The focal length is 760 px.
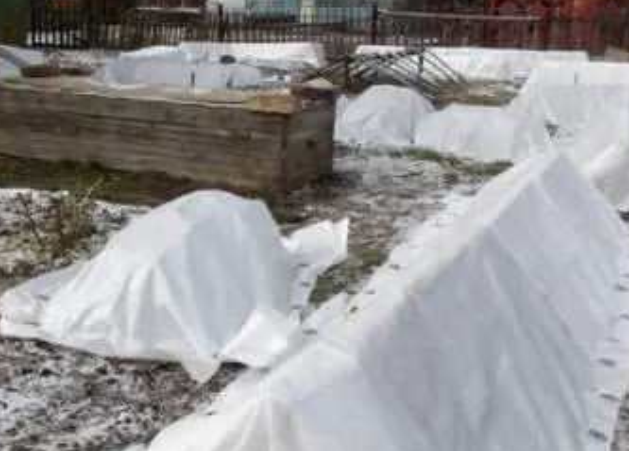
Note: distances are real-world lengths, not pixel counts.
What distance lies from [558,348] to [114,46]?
17.0 m

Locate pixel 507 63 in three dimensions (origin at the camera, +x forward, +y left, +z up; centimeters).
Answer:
(1441, -352, 301)

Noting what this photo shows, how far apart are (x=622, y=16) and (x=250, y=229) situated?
13.5 metres

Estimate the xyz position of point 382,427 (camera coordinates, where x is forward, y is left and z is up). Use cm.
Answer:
(171, -14, -44)

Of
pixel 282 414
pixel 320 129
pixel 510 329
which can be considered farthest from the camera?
pixel 320 129

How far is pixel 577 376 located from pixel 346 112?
18.2ft

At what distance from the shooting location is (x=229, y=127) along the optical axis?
17.1 ft

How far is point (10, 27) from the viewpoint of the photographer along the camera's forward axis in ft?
47.1

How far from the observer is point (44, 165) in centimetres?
575

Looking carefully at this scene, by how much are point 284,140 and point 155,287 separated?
2349 millimetres

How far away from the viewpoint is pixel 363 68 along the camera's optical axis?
1203cm

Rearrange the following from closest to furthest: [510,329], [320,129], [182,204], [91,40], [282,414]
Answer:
1. [282,414]
2. [510,329]
3. [182,204]
4. [320,129]
5. [91,40]

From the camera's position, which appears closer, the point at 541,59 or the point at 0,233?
the point at 0,233

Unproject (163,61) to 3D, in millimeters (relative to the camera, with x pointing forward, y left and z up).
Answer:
(13639, 2784, 3028)

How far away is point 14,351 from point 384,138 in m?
5.17

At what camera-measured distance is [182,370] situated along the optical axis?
2.82 metres

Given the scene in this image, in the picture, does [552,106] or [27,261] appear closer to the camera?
[27,261]

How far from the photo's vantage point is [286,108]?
5042 millimetres

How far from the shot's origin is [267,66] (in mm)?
15239

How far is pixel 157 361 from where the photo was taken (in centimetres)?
286

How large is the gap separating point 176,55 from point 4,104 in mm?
9538

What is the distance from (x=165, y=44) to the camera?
18.1m
